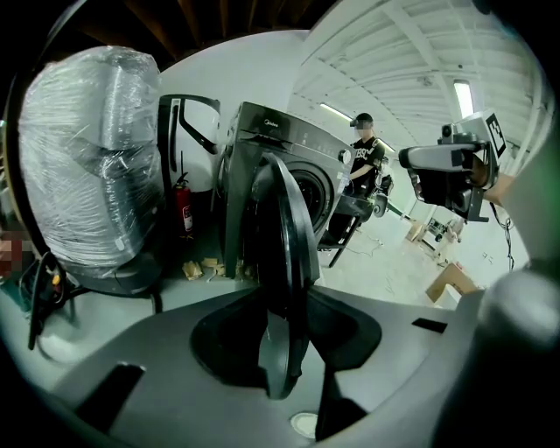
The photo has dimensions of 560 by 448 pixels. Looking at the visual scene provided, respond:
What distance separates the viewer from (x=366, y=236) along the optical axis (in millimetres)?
2375

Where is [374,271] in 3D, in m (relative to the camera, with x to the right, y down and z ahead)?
(1.268, 0.666, 1.524)

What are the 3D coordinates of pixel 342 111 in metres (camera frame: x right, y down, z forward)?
(1.857, -3.349, 3.068)

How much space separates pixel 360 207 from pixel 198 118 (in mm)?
1490

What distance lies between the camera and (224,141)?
115.9 centimetres

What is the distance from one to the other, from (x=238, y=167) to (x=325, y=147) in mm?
354

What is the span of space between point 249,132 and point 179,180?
1.941 feet

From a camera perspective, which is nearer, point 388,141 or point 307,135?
point 307,135

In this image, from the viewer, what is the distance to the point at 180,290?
56.0cm

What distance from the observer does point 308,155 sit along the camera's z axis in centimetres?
47.7

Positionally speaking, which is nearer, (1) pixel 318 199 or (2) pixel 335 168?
(2) pixel 335 168

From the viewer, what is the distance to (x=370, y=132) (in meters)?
1.001

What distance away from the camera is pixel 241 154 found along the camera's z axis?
0.394m

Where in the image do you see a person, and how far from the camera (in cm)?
[362, 157], 111.7 cm

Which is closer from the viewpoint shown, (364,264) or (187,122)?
(187,122)

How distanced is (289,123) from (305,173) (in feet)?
0.669

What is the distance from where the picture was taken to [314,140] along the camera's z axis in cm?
45.3

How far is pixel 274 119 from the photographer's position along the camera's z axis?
0.369 metres
